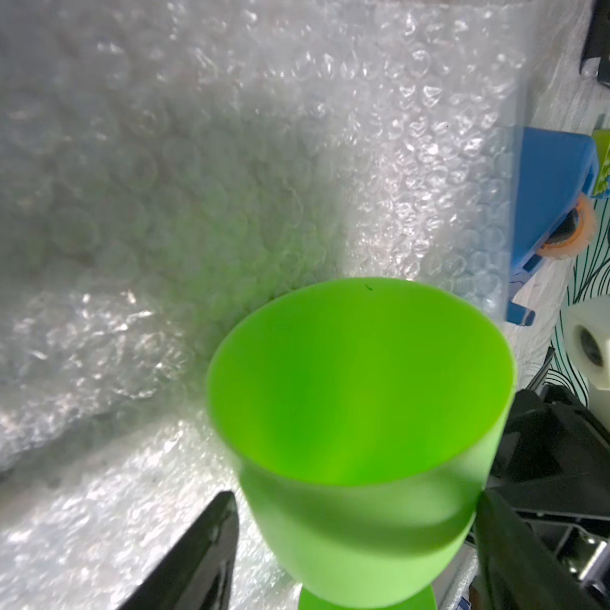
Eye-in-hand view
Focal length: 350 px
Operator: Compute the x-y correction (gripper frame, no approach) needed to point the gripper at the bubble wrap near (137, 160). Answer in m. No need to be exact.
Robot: 0.05 m left, 0.08 m up.
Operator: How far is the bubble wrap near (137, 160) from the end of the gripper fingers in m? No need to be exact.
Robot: About 0.10 m.
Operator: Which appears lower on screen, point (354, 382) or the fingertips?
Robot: The fingertips.
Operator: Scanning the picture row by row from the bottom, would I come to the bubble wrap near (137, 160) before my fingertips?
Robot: No.
